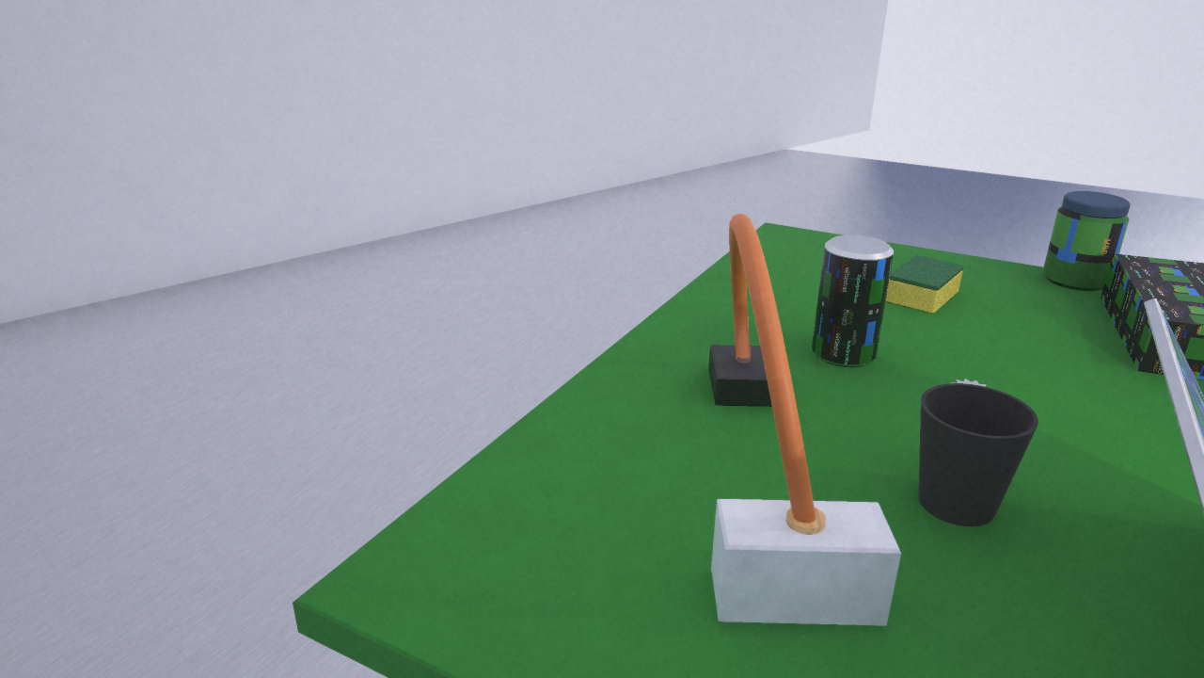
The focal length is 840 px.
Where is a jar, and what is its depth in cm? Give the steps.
Location: (1085, 239)
Edges: (1075, 289), (1099, 192)
Apparent span = √((1099 - 1075)² + (289 - 192)²) = 100 px
True span ≈ 12.1 cm
Distance = focal length × true span / apparent span = 840 × 12.1 / 100 = 101.6 cm
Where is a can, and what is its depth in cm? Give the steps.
Location: (851, 299)
Edges: (839, 365), (861, 235)
Apparent span = √((861 - 839)² + (365 - 235)²) = 132 px
True span ≈ 13.2 cm
Distance = focal length × true span / apparent span = 840 × 13.2 / 132 = 84.0 cm
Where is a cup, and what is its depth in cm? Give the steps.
Location: (969, 460)
Edges: (931, 514), (990, 388)
Apparent span = √((990 - 931)² + (514 - 388)²) = 139 px
True span ≈ 10.7 cm
Distance = focal length × true span / apparent span = 840 × 10.7 / 139 = 64.7 cm
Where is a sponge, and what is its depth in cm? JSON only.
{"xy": [924, 283], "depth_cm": 97.5}
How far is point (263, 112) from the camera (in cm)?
319.5
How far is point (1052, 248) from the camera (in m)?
1.065
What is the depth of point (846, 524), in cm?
52.8
